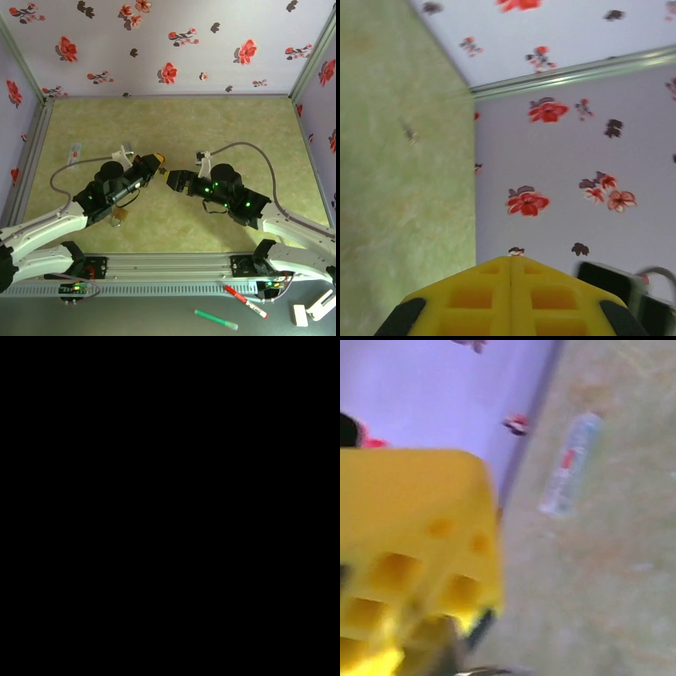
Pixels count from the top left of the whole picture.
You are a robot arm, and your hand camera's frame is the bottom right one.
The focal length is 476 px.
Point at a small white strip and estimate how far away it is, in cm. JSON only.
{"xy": [570, 463], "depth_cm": 54.2}
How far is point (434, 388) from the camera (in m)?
0.725
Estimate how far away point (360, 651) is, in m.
0.113
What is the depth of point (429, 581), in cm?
11.0
